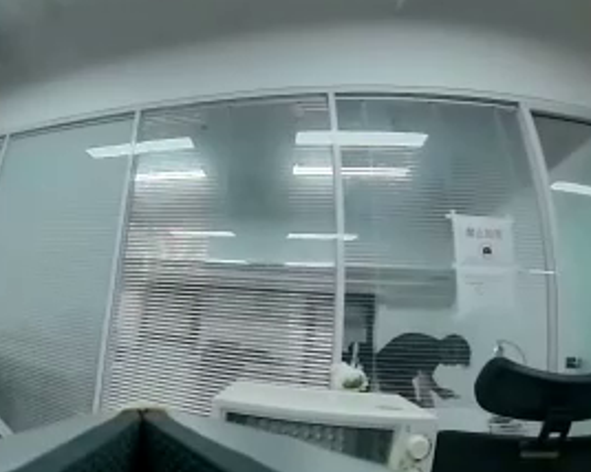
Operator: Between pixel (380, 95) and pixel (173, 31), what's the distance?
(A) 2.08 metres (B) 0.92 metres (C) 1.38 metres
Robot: C
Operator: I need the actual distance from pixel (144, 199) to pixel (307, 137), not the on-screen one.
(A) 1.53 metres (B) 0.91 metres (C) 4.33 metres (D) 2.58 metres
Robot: B
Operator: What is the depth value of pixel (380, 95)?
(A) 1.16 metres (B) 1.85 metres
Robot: B
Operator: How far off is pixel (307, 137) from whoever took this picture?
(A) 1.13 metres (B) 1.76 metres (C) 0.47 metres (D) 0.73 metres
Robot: B
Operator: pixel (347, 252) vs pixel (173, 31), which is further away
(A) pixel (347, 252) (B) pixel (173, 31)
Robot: B
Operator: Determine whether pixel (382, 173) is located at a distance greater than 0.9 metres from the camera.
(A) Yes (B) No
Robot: A
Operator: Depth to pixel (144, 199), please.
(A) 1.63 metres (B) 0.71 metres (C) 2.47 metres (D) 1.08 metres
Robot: A
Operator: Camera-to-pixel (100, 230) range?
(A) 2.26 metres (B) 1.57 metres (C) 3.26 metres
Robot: B
